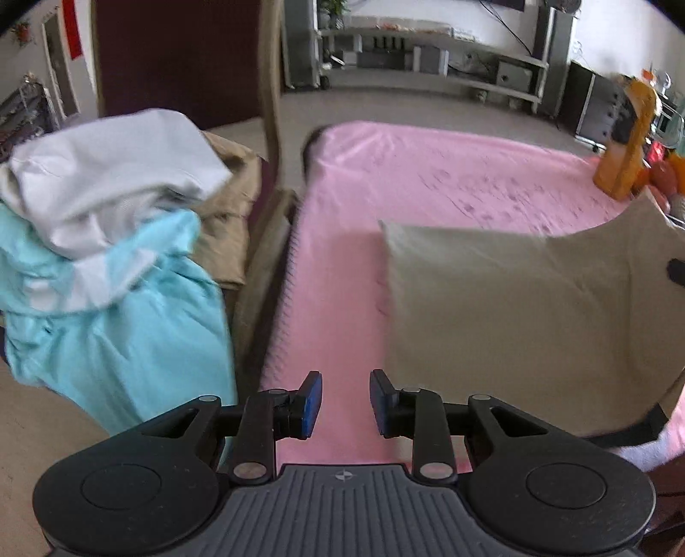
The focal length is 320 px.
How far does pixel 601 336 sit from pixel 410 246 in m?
0.233

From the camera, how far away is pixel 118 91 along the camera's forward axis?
0.350 metres

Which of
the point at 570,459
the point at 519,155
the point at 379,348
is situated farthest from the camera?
the point at 519,155

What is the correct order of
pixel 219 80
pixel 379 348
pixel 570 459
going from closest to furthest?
1. pixel 570 459
2. pixel 379 348
3. pixel 219 80

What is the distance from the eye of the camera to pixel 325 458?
20.7 centimetres

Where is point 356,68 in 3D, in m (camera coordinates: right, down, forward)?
(0.082, -1.636, 1.802)

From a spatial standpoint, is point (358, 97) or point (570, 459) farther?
point (358, 97)

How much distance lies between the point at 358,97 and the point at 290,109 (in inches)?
19.31

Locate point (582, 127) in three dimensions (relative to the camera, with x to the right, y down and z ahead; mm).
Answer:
(1747, -1282, 1597)

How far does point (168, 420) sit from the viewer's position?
3.01 inches

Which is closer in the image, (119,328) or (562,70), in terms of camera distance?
(119,328)

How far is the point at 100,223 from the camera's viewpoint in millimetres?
174

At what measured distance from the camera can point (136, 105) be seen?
1.213 ft

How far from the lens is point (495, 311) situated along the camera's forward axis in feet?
0.926

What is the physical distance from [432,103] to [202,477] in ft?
7.522

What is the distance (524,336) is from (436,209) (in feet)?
0.651

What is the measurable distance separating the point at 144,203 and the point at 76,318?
0.111m

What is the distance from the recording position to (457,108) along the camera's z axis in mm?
1772

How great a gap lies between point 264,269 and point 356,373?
141 mm

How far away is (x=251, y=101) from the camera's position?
382 millimetres

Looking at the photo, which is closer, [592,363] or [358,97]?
[592,363]

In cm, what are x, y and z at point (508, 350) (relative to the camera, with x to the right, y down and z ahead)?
(14.5, 4.3, 25.5)

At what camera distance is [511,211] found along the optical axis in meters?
0.391
